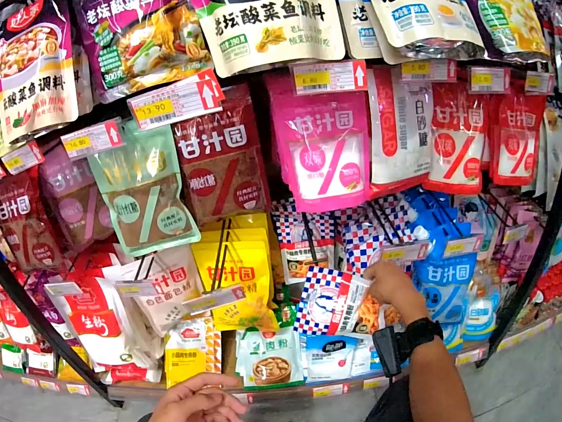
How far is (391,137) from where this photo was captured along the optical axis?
0.47m

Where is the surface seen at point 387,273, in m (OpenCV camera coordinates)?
(0.171, 0.093, 0.459)

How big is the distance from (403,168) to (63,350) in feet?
2.76

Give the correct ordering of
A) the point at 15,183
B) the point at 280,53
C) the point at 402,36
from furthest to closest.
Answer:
the point at 15,183
the point at 280,53
the point at 402,36

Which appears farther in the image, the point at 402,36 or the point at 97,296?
the point at 97,296

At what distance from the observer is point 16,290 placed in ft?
1.46

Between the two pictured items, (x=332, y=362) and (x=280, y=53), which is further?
(x=332, y=362)

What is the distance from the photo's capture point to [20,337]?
1.876 feet

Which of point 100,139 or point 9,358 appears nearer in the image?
point 100,139

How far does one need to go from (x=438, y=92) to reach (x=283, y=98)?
29.3cm

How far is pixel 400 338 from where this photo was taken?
0.38 meters

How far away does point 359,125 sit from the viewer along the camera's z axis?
1.570 feet

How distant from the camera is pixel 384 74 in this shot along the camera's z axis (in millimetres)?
437

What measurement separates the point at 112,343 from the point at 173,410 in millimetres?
443

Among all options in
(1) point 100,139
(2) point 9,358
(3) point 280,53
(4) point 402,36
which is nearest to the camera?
(4) point 402,36

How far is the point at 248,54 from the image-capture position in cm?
31.5

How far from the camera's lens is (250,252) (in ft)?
2.05

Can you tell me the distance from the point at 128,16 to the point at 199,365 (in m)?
0.77

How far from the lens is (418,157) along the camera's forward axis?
1.631 ft

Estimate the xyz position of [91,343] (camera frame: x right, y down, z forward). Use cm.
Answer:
(-45.7, 33.0, 59.9)

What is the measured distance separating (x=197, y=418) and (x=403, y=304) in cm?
31.8

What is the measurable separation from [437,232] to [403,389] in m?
0.37

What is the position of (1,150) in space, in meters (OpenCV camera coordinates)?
(-0.468, -0.121, 0.357)
